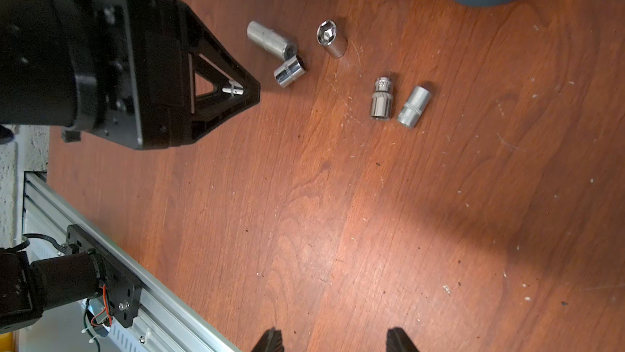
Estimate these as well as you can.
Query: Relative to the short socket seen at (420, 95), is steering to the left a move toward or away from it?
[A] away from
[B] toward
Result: A
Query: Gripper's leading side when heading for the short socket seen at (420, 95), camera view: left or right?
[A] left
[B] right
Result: B
